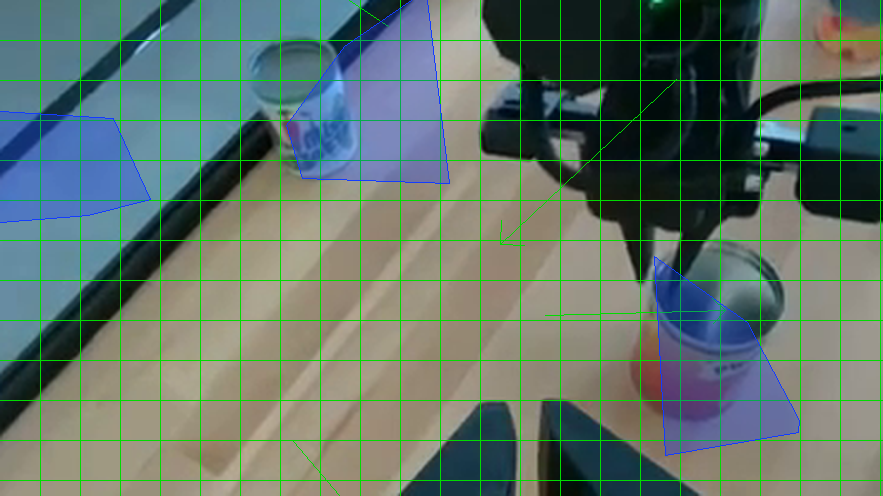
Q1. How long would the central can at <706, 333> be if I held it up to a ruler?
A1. 0.109 metres.

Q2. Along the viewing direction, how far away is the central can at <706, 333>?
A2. 0.399 metres.

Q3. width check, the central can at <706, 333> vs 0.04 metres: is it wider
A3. Yes.

